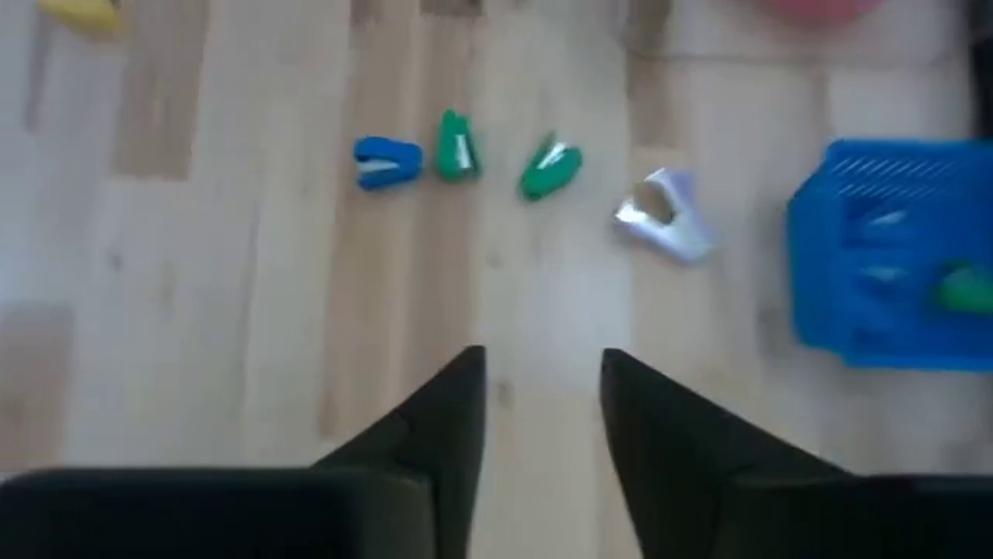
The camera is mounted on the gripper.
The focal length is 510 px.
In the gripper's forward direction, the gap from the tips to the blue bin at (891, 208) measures 0.20m.
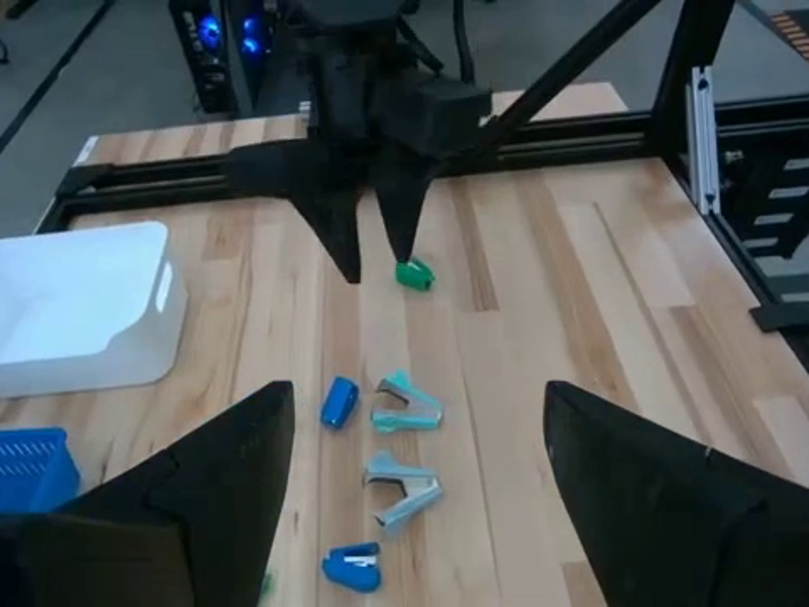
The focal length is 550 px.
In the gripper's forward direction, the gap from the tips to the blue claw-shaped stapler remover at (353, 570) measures 0.18m.
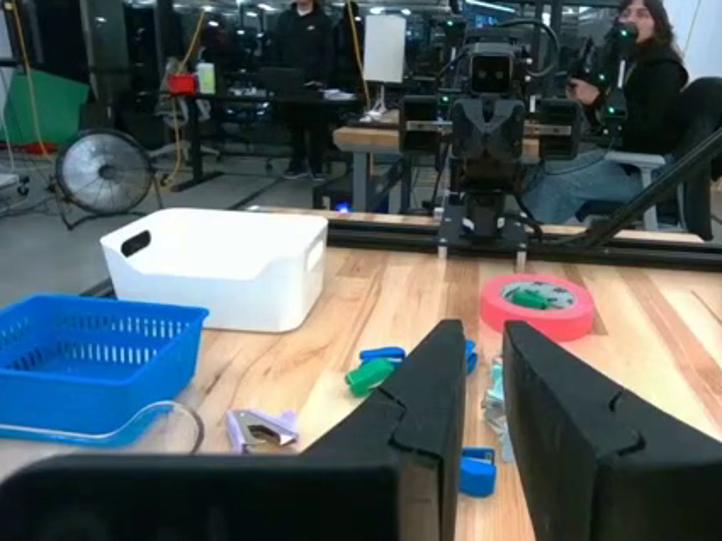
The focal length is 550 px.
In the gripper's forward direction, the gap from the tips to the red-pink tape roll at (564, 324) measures 0.38m.
